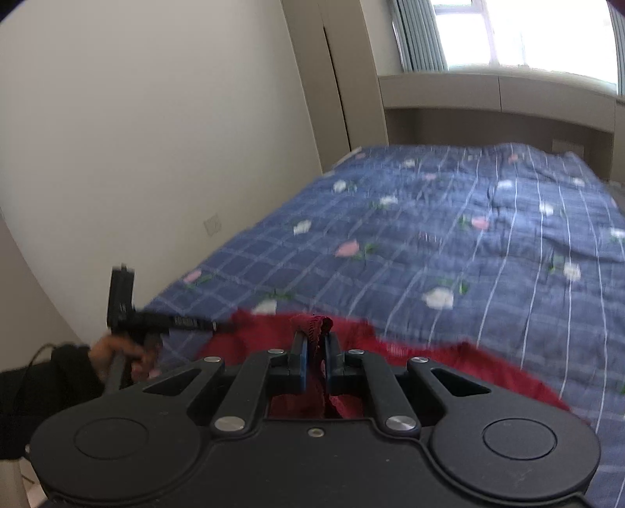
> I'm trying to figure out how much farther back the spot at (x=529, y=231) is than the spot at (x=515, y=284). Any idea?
9.3 cm
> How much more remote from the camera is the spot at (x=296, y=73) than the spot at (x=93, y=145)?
74.3 cm
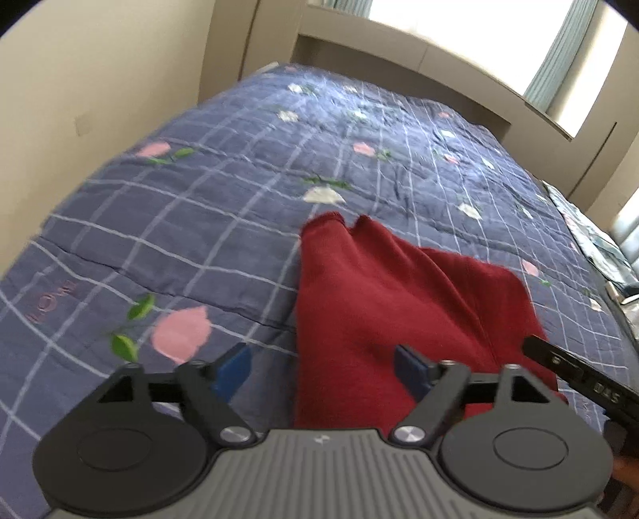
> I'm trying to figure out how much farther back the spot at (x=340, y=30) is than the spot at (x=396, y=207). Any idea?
78.8 cm
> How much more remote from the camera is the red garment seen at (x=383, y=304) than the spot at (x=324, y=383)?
4.8 cm
